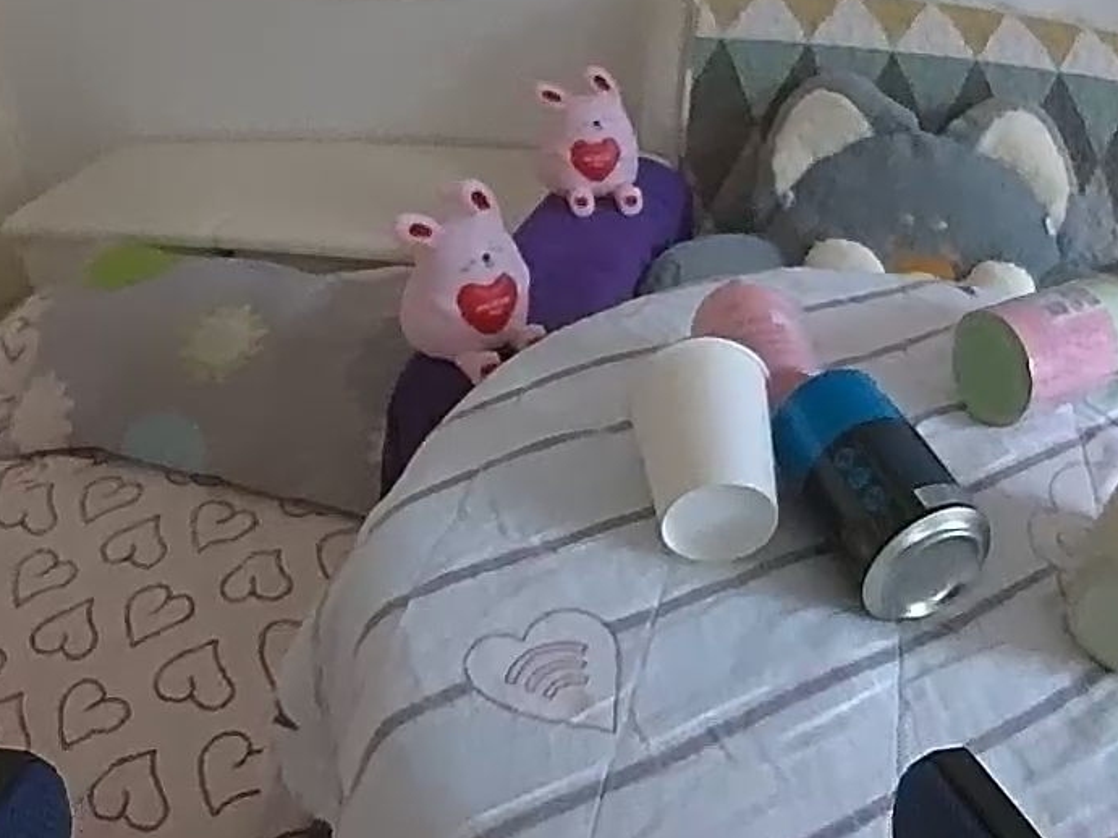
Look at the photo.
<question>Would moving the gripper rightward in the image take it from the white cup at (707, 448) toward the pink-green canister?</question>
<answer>yes</answer>
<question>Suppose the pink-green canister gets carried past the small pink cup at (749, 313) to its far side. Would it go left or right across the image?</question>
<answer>left</answer>
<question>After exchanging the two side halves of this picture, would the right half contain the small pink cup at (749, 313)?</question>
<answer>no</answer>
